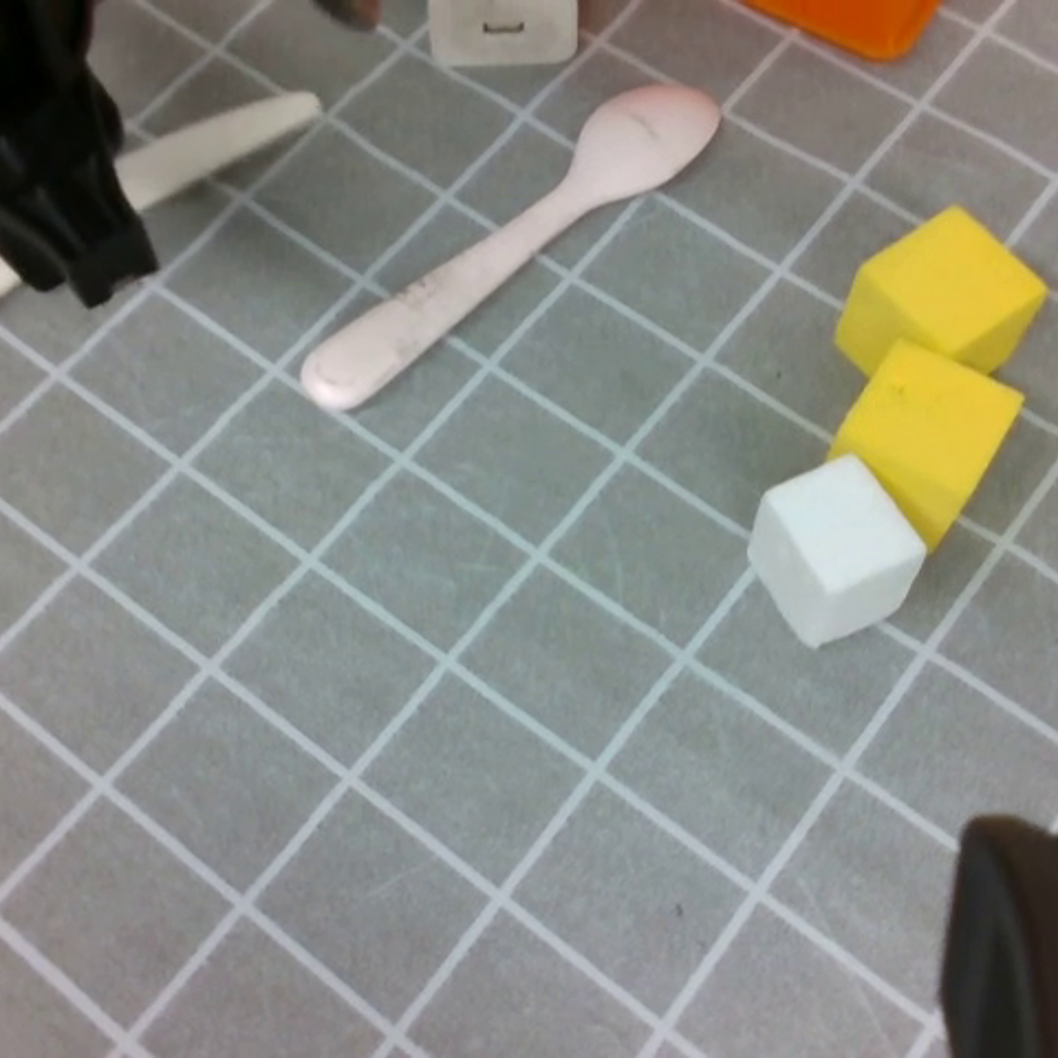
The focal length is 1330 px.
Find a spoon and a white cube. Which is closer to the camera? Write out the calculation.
Spoon: pixel (644, 133), depth ~ 41.9 cm
White cube: pixel (836, 549), depth ~ 33.2 cm
Comparison: 33.2 < 41.9
Closer to the camera: white cube
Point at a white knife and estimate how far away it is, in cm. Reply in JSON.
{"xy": [159, 170], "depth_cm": 41.8}
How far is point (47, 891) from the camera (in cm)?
33.4
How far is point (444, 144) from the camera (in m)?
0.423
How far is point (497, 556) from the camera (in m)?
0.368
